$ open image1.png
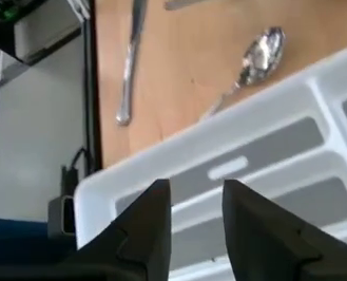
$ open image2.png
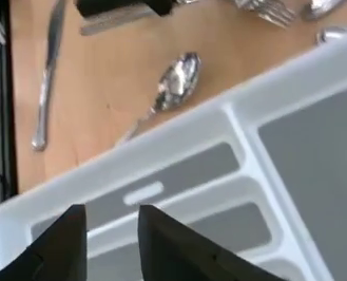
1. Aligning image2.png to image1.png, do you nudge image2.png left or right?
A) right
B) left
A
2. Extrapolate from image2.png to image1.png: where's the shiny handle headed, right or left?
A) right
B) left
A
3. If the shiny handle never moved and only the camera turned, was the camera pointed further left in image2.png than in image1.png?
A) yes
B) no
B
